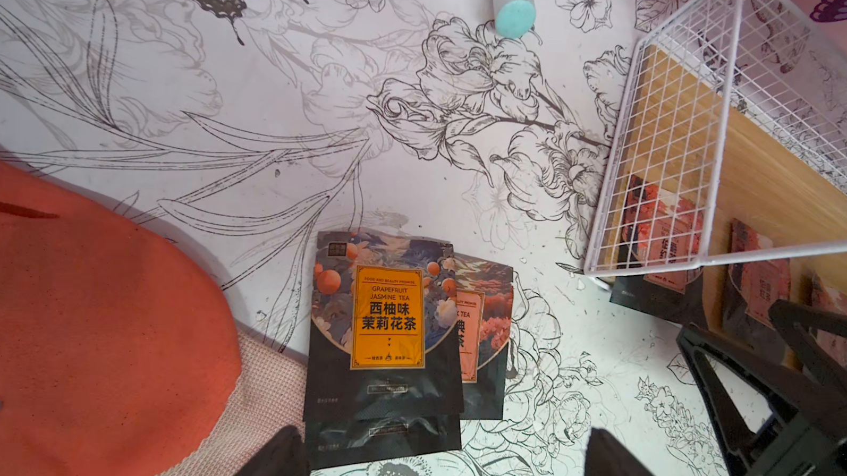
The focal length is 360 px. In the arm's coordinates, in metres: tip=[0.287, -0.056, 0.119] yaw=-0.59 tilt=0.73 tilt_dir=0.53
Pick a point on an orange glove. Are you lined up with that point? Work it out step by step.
Orange glove: pixel (97, 334)
Spot straight below the gripper: (384, 386)
Gap right in the image ≈ -0.120 m
Gap up in the image ≈ 0.026 m
Image right, in the arm's axes = (cos(yaw), sin(yaw)) = (cos(-0.59), sin(-0.59)) = (0.831, -0.556)
Image up, in the arm's axes = (-sin(yaw), cos(yaw)) = (0.556, 0.831)
Move = gap right × image right + gap up × image up = -0.120 × (0.831, -0.556) + 0.026 × (0.556, 0.831) = (-0.085, 0.088) m
Goal = tip + move = (0.287, -0.056) + (-0.085, 0.088) = (0.202, 0.032) m
Distance to move = √((-0.085)² + 0.088²) = 0.122 m
Lined up (within 0.02 m)? 0.122 ≥ 0.02, so no
